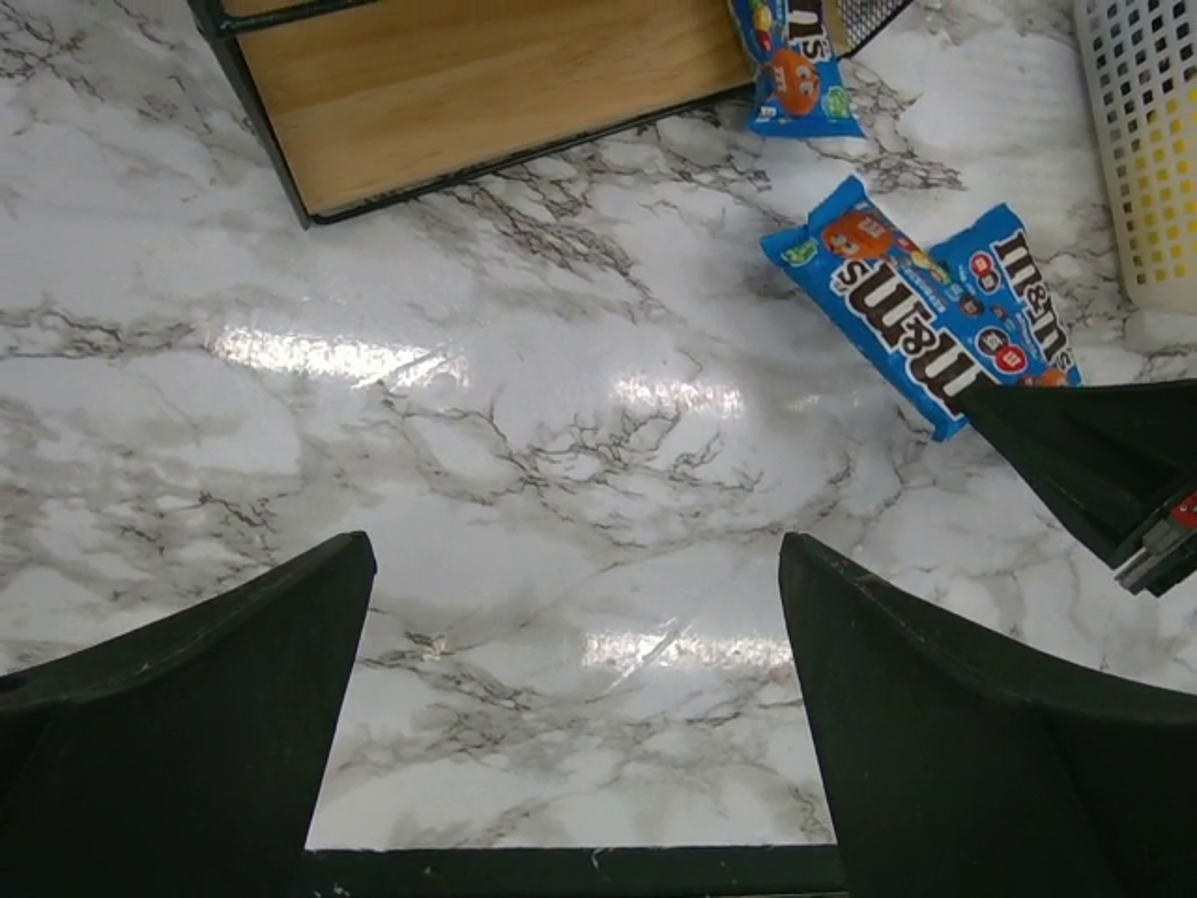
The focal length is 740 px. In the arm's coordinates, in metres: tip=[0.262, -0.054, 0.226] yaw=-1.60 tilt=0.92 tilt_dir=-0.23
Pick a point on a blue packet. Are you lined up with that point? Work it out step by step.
Blue packet: pixel (937, 341)
Going straight down, the gripper lands at: (480, 506)
Gap right in the picture: about 0.186 m
Gap up in the picture: about 0.072 m
Picture right, in the arm's axes = (cos(yaw), sin(yaw)) = (cos(-1.60), sin(-1.60)) = (-0.029, -1.000)
Picture up, in the arm's axes = (-sin(yaw), cos(yaw)) = (1.000, -0.029)
Move = gap right * picture right + gap up * picture up = 0.186 * (-0.029, -1.000) + 0.072 * (1.000, -0.029) = (0.067, -0.188) m
New position = tip + move = (0.262, -0.054) + (0.067, -0.188) = (0.329, -0.242) m
Length of the move = sqrt(0.067^2 + (-0.188)^2) = 0.200 m
Lined up (within 0.02 m)? 0.200 >= 0.02, so no
